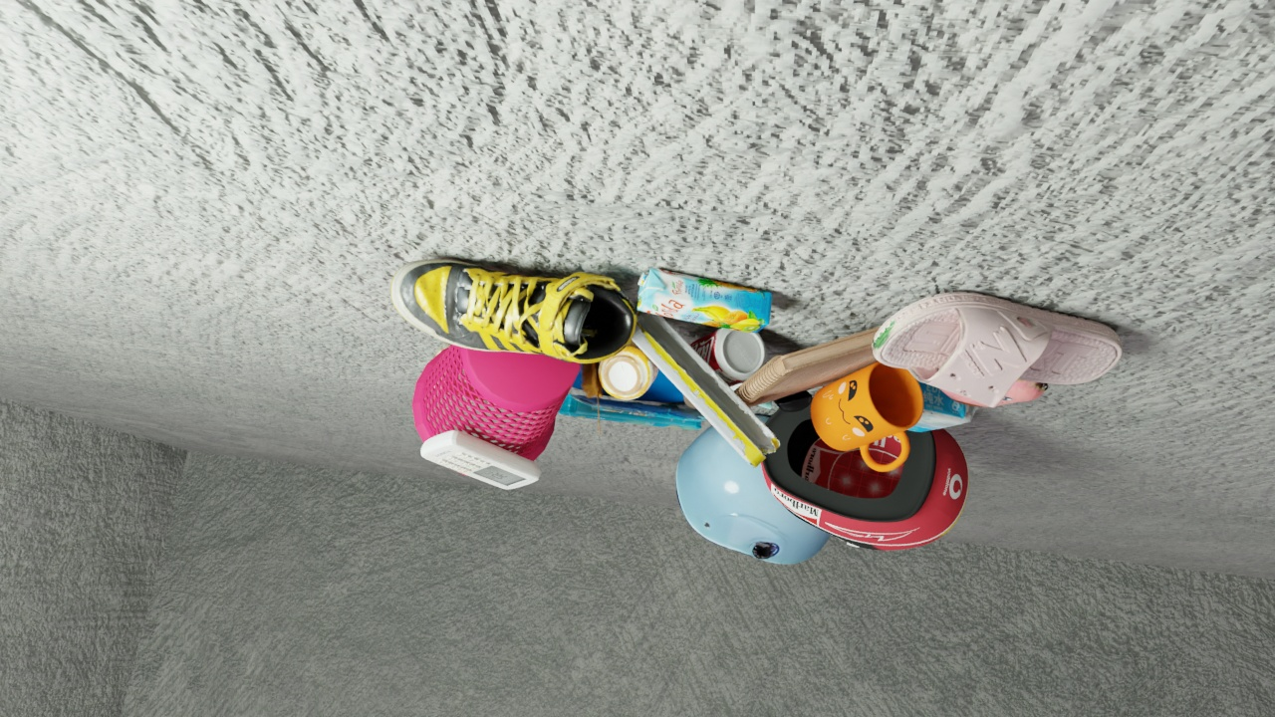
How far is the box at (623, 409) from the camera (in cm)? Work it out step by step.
Edge pixels: (562, 404), (704, 419)
Real size across the line of sight: about 20.6 cm
Size in pixels = sqrt((704 - 562)^2 + (419 - 404)^2) = 143 px
Focal length: about 910 px
Depth = focal length * real size / size in pixels = 910 * 20.6 / 143 = 131.1 cm
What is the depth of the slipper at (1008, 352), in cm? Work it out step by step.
Edge pixels: (883, 322), (1104, 374)
Real size across the line of sight: about 20.6 cm
Size in pixels = sqrt((1104 - 883)^2 + (374 - 322)^2) = 227 px
Depth = focal length * real size / size in pixels = 910 * 20.6 / 227 = 82.6 cm
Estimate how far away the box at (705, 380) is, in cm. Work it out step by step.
Edge pixels: (637, 316), (769, 453)
Real size across the line of sight: about 20.5 cm
Size in pixels = sqrt((769 - 637)^2 + (453 - 316)^2) = 190 px
Depth = focal length * real size / size in pixels = 910 * 20.5 / 190 = 98.2 cm
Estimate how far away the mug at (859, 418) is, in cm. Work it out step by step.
Edge pixels: (810, 413), (922, 413)
Real size across the line of sight: about 12.2 cm
Size in pixels = 922 - 810 = 112 px
Depth = focal length * real size / size in pixels = 910 * 12.2 / 112 = 99.1 cm
